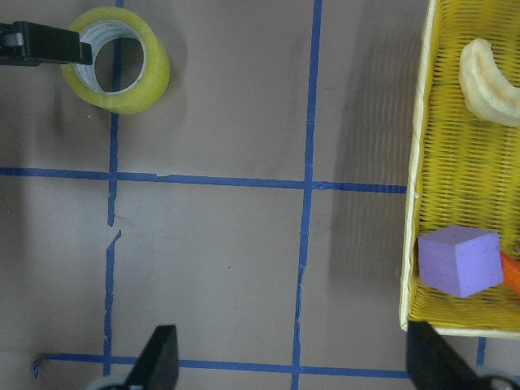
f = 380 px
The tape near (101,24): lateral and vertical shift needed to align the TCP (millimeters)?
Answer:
left 191 millimetres, up 220 millimetres
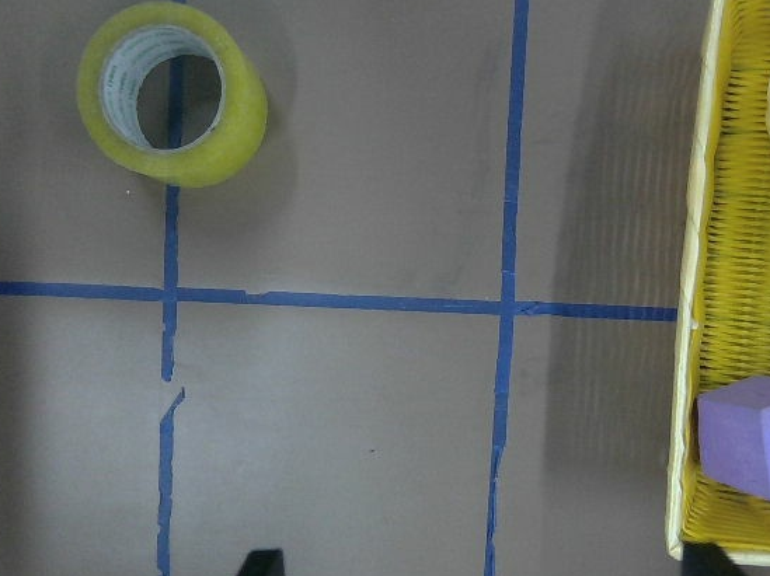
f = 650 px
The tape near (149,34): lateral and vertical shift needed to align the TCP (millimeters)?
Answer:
left 196 millimetres, up 219 millimetres
